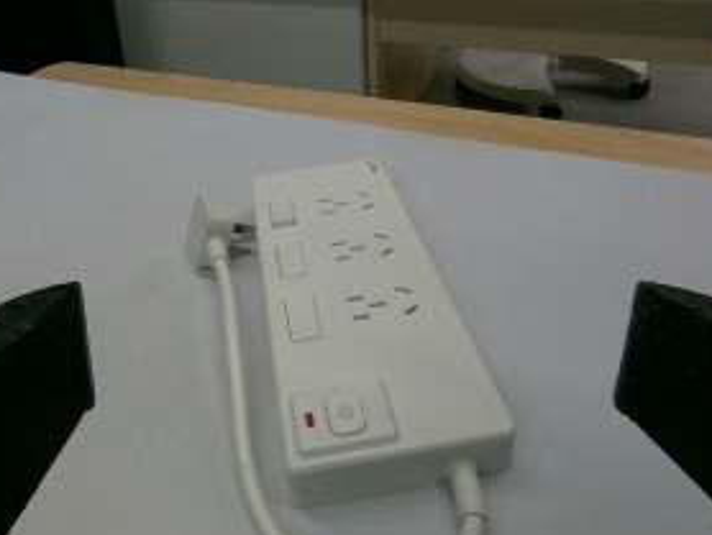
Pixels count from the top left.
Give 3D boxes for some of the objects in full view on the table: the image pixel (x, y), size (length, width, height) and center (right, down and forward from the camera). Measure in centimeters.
- white power strip: [380, 377], [20.5, 8.5, 2.7], [-0.4, 1.3, 28.5] cm

